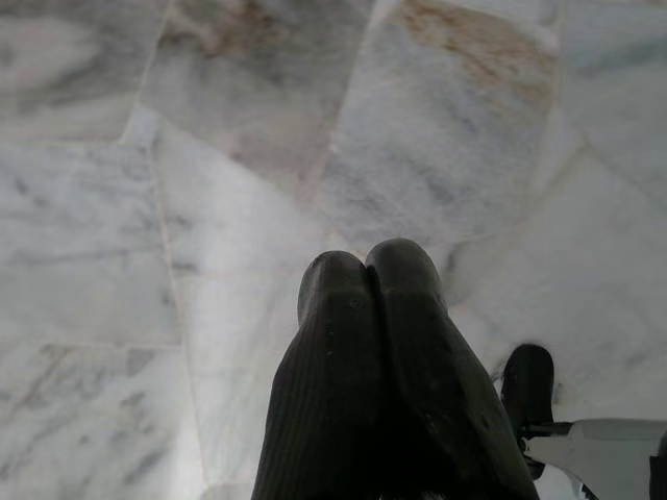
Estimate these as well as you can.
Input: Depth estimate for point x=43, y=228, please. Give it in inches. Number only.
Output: 25.7
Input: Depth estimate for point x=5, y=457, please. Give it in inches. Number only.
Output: 25.1
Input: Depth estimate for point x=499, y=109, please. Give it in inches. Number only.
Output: 25.8
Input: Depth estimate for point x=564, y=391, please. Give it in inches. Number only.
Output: 24.8
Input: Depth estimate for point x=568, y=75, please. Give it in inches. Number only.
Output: 26.0
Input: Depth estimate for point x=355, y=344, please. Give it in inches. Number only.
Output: 2.4
